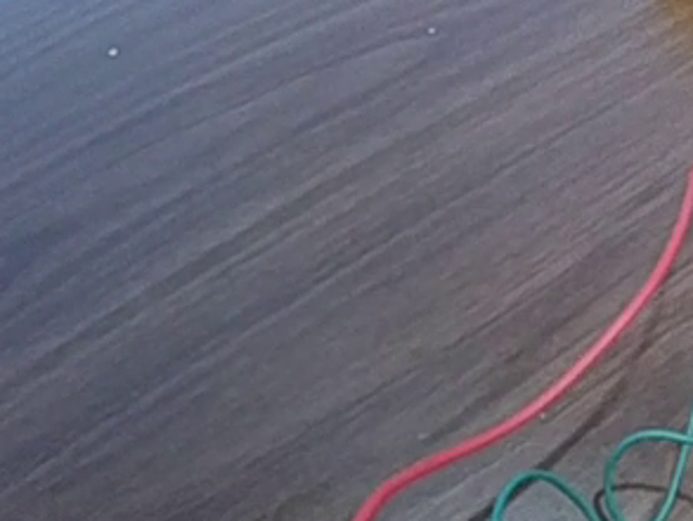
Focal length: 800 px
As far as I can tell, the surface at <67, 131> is 335 mm from the camera.
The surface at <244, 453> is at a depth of 220 mm.
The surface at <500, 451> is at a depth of 210 mm.
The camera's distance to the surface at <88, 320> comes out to 261 mm.
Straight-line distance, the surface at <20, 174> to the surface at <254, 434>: 173 mm.
